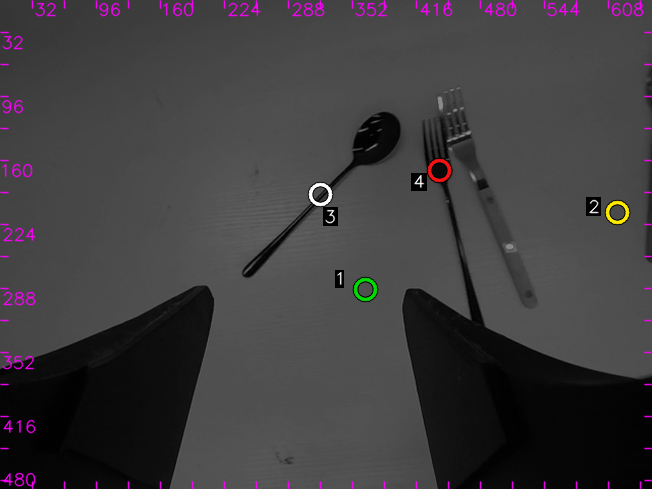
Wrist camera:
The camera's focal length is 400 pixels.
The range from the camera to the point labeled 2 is 363 millimetres.
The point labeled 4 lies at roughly 380 millimetres from the camera.
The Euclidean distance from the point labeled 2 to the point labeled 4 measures 167 millimetres.
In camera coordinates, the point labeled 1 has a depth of 373 millimetres.
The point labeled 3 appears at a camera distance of 387 millimetres.
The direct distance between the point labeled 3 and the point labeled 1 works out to 102 millimetres.
